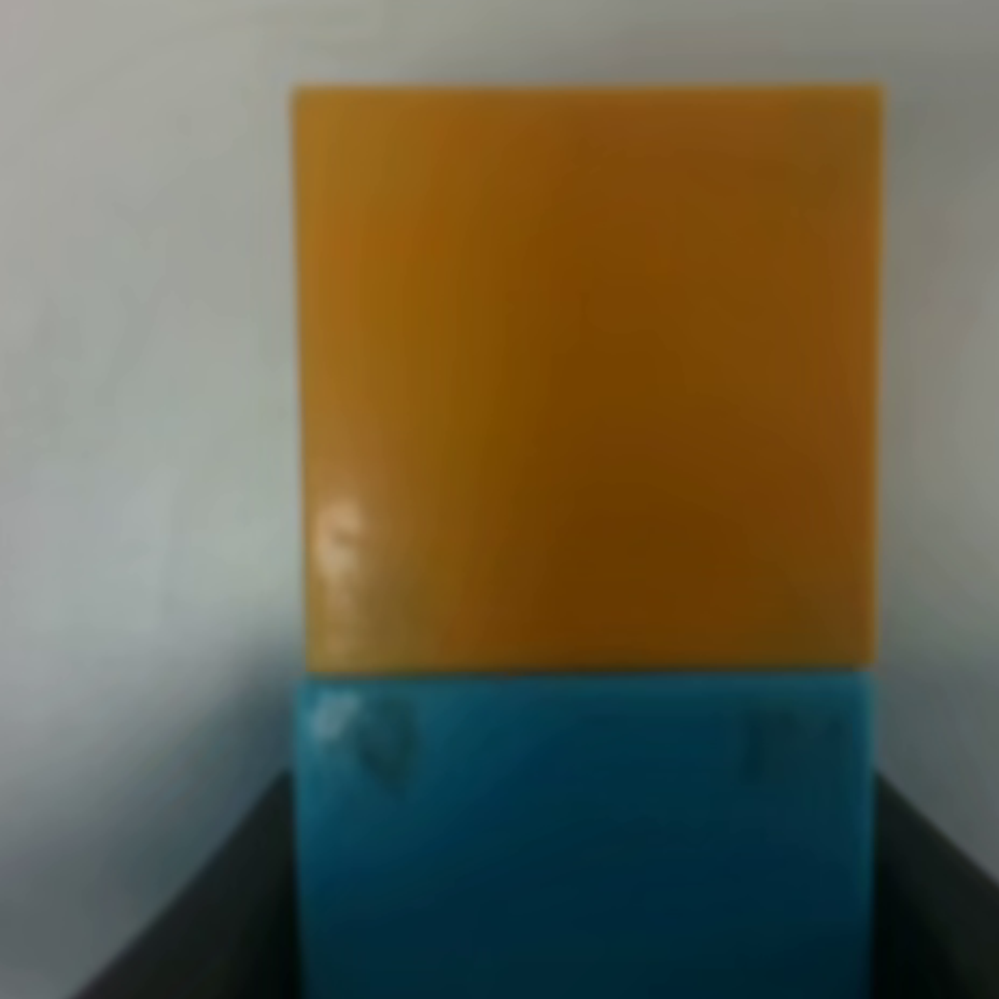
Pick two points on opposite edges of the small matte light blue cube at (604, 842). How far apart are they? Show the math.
Actual span ~ 4.3 cm
Edge pixels: (296, 842), (870, 842)
Span in pixels = 870 - 296 = 574 px
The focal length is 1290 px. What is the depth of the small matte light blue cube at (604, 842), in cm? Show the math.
Distance = focal length * actual span / span in pixels = 1290 * 4.3 / 574 = 9.7 cm
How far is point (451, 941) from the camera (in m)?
0.10
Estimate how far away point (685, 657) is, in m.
0.10
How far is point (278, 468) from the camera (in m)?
0.12
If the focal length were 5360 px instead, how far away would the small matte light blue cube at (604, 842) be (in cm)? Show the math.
Distance = focal length * actual span / span in pixels = 5360 * 4.3 / 574 = 40.2 cm
